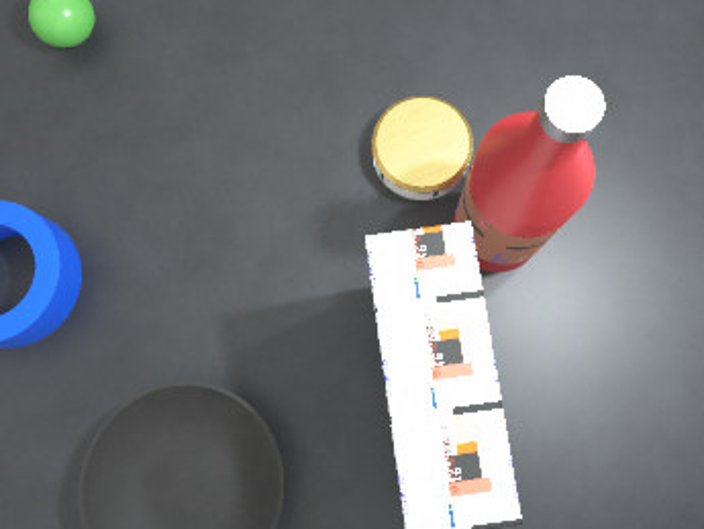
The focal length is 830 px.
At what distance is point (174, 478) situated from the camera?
67.5 cm

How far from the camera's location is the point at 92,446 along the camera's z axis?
64.9cm

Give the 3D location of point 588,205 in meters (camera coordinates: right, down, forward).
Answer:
(0.203, -0.051, 0.701)

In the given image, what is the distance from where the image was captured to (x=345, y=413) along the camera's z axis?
0.682m

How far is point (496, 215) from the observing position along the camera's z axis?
1.707 feet

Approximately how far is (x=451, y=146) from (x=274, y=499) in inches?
12.29

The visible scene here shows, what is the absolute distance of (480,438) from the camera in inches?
18.20

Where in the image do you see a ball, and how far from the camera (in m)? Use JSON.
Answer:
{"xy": [62, 15], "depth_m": 0.695}

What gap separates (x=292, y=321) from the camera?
69.5cm

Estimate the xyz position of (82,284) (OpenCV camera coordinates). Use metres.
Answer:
(-0.227, 0.016, 0.708)

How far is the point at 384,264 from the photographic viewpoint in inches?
18.90

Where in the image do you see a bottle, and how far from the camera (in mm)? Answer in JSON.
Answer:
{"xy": [531, 174], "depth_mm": 472}

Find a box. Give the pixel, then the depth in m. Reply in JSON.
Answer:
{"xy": [441, 382], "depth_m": 0.468}

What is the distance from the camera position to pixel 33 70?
2.435ft

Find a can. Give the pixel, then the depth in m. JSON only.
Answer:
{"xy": [421, 148], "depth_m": 0.679}
